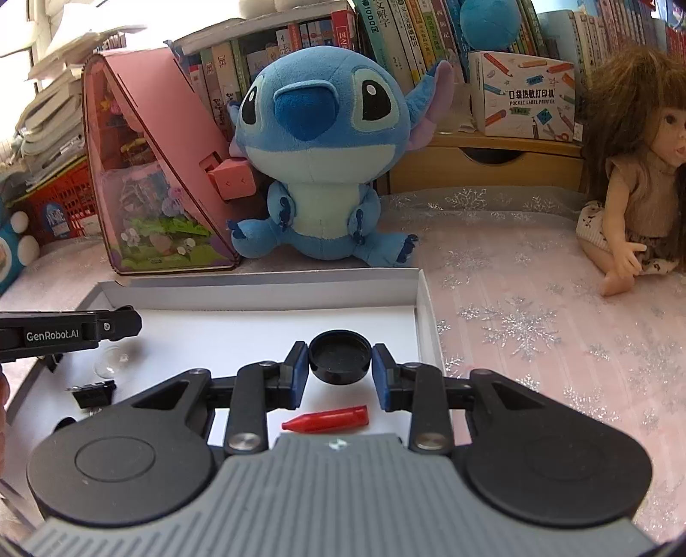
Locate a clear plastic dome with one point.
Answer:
(112,362)

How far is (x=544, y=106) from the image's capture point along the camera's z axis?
26.4 cm

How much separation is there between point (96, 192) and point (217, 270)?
0.169 m

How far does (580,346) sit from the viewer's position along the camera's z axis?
0.567 feet

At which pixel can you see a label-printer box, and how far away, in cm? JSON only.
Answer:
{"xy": [522, 94], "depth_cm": 26.3}

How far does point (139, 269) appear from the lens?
0.319 m

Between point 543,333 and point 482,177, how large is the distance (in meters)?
0.192

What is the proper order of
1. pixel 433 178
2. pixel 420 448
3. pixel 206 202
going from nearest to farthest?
1. pixel 420 448
2. pixel 206 202
3. pixel 433 178

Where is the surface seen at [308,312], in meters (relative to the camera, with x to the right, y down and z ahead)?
(-0.023, 0.029, 0.234)

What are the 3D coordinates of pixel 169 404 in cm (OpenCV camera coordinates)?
(-4.6, 3.6, 7.3)

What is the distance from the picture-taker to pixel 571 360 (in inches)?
6.55

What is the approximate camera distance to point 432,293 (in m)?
0.240

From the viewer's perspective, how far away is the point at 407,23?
0.946 feet

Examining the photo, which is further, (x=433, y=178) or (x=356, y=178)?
(x=433, y=178)

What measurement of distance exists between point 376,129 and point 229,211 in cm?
16.5

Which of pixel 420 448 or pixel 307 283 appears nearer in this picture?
pixel 420 448

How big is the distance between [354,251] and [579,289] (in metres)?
0.201

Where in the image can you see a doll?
(634, 171)

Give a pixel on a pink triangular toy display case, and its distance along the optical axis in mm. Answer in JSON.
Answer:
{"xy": [158, 171], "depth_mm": 265}

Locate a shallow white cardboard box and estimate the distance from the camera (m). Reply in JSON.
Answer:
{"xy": [266, 291], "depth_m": 0.234}

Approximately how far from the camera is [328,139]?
215 mm

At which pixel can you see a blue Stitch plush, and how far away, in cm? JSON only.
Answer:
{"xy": [317, 158], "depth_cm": 22.5}

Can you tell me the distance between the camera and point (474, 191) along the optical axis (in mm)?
314
